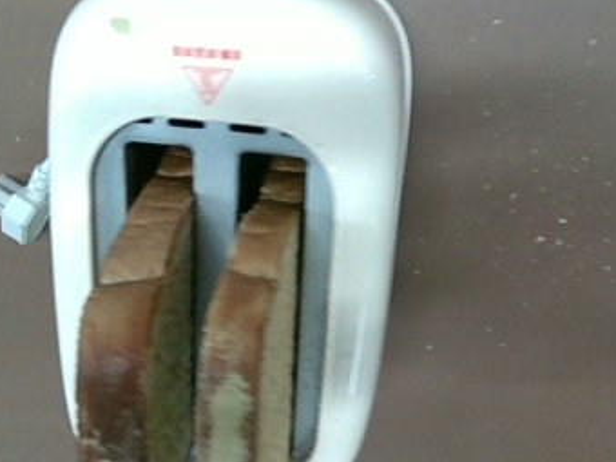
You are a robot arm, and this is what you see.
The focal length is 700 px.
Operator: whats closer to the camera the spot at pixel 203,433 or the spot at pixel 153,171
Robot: the spot at pixel 203,433
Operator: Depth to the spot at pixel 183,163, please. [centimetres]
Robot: 28.1 centimetres
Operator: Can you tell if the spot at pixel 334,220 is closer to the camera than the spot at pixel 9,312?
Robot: yes
